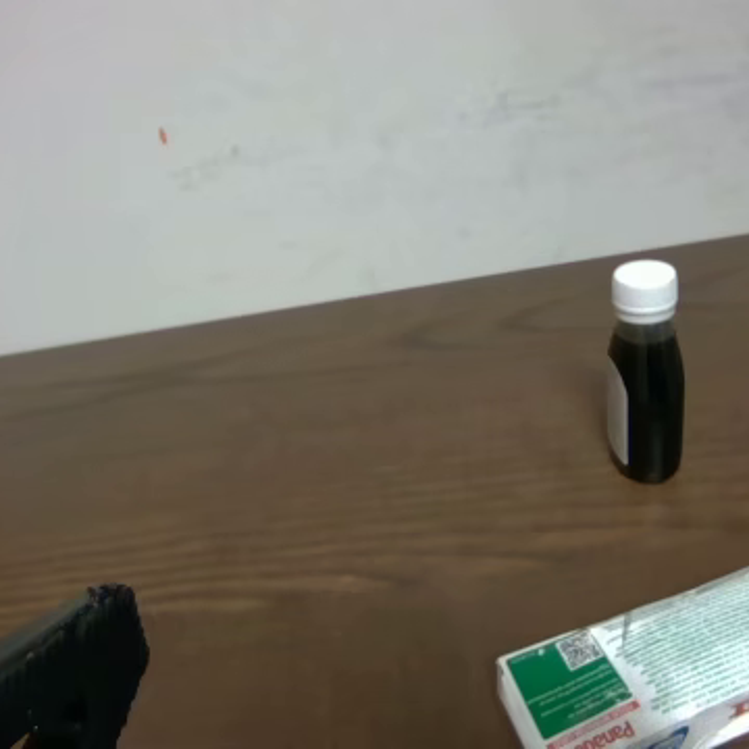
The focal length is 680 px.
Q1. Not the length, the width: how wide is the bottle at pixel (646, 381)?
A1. 3.5cm

